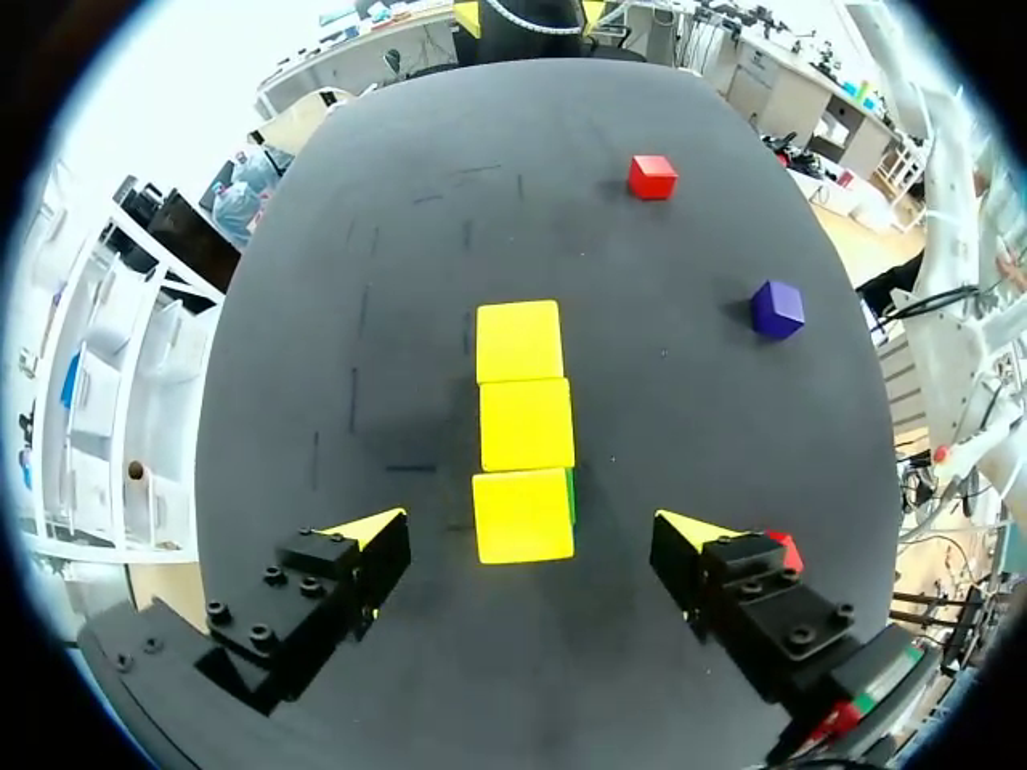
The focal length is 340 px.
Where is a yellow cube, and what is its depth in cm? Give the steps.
Location: (522, 509)
Edge pixels: (475, 520), (571, 512)
Size in pixels = √((571 − 475)² + (520 − 512)²) = 96 px
True size ≈ 3.2 cm
Distance from the camera = focal length × true size ÷ size in pixels = 340 × 3.2 ÷ 96 = 11.3 cm
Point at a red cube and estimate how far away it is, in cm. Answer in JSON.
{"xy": [650, 177], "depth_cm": 22.2}
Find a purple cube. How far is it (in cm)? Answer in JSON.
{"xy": [779, 316], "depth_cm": 18.1}
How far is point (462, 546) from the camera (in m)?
0.18
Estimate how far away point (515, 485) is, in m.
0.11
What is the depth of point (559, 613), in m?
0.17
